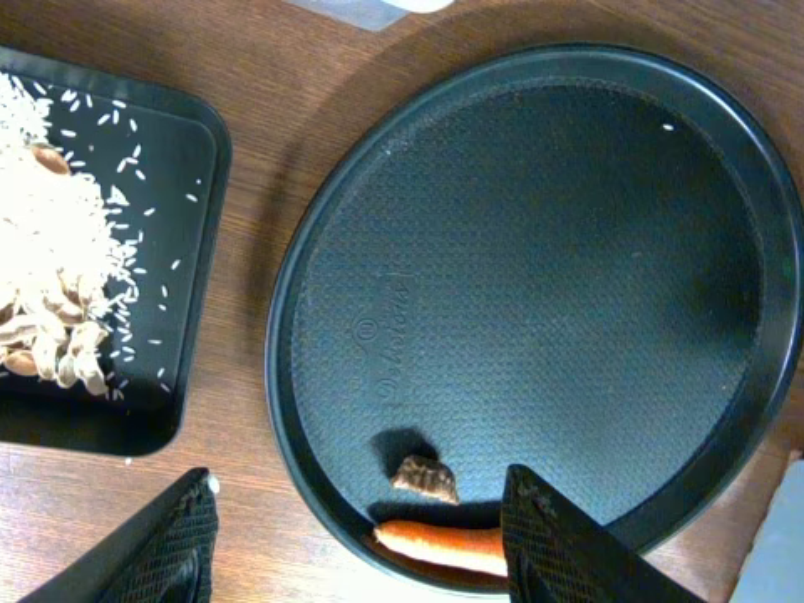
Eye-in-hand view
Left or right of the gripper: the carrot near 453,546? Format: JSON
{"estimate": "right"}
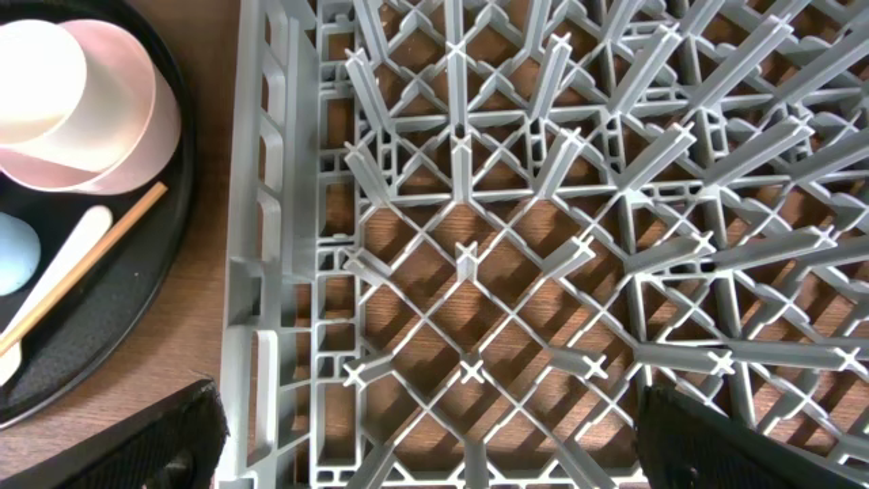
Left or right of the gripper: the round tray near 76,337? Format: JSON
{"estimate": "left"}
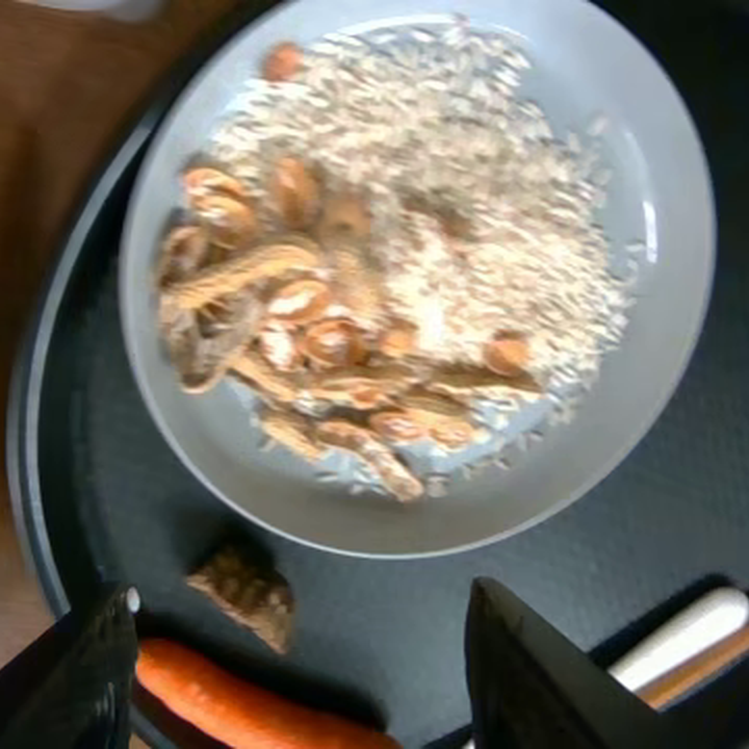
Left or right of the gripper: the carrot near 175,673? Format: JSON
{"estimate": "left"}
